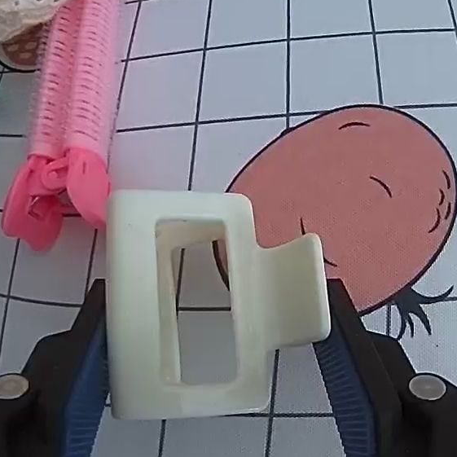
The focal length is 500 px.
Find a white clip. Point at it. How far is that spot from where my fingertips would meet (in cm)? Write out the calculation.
Where the fingertips would meet: at (213, 298), depth ~ 12.9 cm
White clip: at (277, 286), depth ~ 10.5 cm
Forward = object depth - fingertip depth = 10.5 - 12.9 = -2.4 cm
Right of the fingertips ~ 1.4 cm
Down from the fingertips ~ -0.9 cm
Total distance = sqrt(forward**2 + right**2 + down**2) = sqrt((-2.4)**2 + 1.4**2 + (-0.9)**2) = 2.9 cm
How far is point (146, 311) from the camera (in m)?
0.100
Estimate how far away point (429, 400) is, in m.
0.070
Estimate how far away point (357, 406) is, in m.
0.076
